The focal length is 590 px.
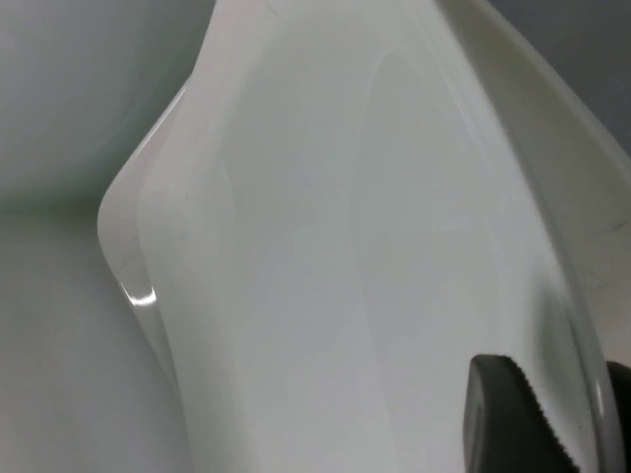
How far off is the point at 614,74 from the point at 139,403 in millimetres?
269

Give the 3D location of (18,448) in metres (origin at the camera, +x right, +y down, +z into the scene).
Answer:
(-0.132, 0.095, 0.268)

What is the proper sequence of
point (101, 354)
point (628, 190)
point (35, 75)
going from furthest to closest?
point (101, 354) > point (35, 75) > point (628, 190)

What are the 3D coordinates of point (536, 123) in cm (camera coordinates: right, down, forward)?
(8.0, -4.1, 21.4)

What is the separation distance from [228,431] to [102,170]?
0.548 feet

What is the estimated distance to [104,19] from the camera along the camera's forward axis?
0.275 metres

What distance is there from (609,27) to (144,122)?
23.5 centimetres

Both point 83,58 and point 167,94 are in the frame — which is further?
point 167,94

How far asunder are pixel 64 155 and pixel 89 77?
0.051m

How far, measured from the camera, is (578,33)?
0.767ft

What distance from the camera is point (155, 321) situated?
1.075 feet

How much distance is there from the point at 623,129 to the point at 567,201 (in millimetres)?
40

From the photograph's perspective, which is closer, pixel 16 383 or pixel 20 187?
pixel 16 383

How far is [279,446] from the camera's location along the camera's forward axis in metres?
0.261

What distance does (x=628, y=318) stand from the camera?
21.5cm

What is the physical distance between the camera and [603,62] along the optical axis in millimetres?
229

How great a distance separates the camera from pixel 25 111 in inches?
11.47

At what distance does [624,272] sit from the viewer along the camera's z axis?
0.696ft

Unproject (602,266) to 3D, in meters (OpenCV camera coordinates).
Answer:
(0.104, 0.011, 0.214)

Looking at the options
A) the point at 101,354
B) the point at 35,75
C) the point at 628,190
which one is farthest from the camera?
the point at 101,354

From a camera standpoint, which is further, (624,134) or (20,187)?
(20,187)

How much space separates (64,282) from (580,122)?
0.891 feet

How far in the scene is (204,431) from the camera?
0.978 feet
